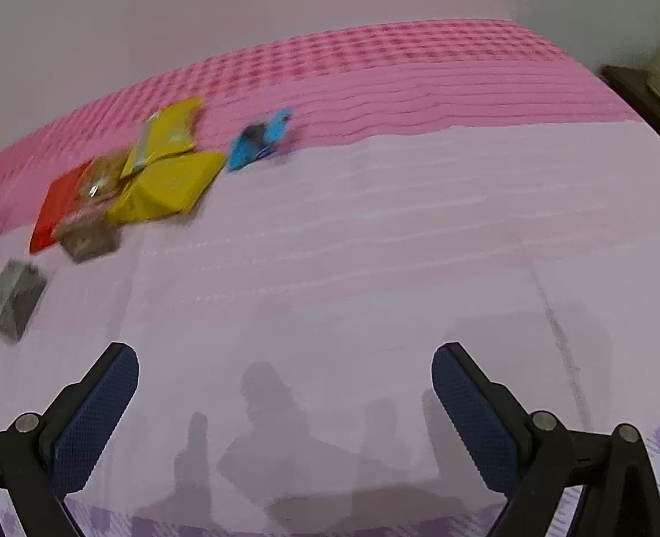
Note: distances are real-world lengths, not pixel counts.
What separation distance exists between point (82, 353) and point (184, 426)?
0.296 ft

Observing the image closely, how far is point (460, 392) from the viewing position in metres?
0.091

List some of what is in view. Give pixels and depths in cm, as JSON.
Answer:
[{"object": "blue packet", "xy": [258, 140], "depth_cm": 24.7}, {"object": "red packet", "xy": [55, 206], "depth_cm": 25.5}, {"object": "silver packet", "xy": [15, 299], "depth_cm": 18.5}]

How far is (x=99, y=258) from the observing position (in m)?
0.224

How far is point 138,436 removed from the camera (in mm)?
146

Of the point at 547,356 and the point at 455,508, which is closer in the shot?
the point at 455,508

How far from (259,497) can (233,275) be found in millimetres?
122

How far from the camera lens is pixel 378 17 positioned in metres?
0.412

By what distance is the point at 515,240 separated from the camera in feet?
0.609

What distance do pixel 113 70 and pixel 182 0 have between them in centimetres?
16.3

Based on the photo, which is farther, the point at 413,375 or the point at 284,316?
the point at 284,316

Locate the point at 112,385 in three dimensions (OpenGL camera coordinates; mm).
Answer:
(-58, -34, -81)

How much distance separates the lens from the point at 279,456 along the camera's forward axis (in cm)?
13.8

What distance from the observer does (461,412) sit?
9.0cm

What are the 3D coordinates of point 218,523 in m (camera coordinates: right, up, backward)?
(-0.044, -0.113, -0.121)

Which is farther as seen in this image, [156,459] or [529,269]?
[529,269]

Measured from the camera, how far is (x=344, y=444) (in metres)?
0.139

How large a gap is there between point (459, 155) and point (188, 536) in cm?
27.5
